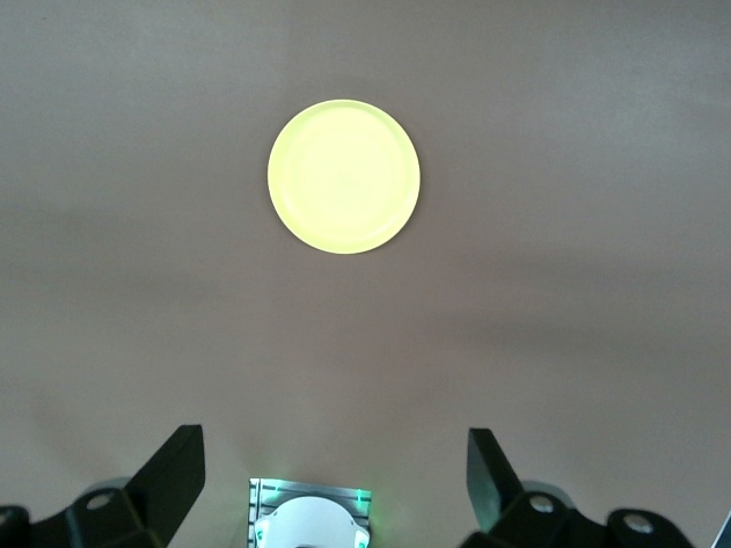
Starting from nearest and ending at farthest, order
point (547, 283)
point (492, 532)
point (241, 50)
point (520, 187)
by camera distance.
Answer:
point (492, 532), point (241, 50), point (520, 187), point (547, 283)

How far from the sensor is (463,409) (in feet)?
2.186

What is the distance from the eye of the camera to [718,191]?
21.96 inches

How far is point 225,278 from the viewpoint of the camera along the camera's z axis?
2.006ft

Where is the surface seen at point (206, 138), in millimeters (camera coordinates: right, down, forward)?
(-196, -168, 555)

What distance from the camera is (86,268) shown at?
612 millimetres

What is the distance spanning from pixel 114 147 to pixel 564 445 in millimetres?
761

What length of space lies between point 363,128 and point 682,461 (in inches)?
27.48

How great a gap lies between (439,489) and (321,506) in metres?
0.190

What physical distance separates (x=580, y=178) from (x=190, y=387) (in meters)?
0.614

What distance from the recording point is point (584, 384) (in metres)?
0.647

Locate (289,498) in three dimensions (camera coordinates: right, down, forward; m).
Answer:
(-0.124, 0.364, 0.720)

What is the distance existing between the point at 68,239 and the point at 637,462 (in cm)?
89.5

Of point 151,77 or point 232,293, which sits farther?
point 232,293

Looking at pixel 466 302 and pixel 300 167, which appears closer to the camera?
pixel 300 167

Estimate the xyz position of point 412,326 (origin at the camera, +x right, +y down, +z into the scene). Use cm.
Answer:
(6.6, 7.3, 62.6)

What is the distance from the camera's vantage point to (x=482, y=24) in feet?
1.667

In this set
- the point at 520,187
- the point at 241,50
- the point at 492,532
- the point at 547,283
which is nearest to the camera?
the point at 492,532

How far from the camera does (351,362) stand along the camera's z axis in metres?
0.646

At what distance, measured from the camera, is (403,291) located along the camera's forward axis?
0.611 meters

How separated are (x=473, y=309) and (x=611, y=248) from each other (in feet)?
0.645

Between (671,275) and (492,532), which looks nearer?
(492,532)

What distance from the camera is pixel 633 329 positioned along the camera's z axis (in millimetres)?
618
